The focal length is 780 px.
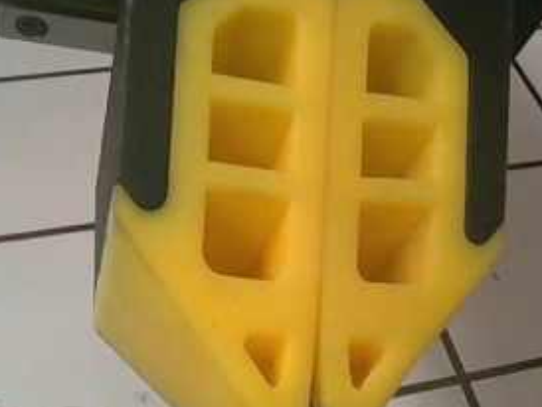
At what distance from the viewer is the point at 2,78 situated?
1.260 ft

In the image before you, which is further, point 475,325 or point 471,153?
point 475,325

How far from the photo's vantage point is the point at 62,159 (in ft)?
1.153

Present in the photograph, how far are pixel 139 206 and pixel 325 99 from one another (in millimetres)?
27

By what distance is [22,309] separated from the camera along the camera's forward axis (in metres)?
0.299

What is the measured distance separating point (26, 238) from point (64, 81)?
0.097 m

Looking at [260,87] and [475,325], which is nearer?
[260,87]

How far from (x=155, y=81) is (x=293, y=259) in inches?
1.05

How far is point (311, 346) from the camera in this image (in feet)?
0.303

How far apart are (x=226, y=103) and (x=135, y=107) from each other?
0.011 meters

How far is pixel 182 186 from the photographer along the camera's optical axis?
0.300 feet

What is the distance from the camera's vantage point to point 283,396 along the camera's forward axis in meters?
0.090

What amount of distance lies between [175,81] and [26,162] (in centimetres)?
27.2

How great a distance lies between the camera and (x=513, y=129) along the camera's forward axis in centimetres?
38.2

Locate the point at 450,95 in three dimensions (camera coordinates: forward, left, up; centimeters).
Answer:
(10.4, -2.4, 1.4)

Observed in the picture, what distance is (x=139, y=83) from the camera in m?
0.093

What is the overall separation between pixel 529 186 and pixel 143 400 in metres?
0.198

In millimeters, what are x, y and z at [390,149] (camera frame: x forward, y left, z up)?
(104, -16, 7)

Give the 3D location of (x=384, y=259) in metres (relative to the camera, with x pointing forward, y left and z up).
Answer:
(0.106, -0.016, -0.008)

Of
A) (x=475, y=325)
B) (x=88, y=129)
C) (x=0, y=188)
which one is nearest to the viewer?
(x=475, y=325)

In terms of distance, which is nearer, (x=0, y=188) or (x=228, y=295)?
(x=228, y=295)

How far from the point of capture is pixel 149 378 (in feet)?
0.345

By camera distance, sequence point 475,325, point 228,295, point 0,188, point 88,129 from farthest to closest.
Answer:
point 88,129
point 0,188
point 475,325
point 228,295
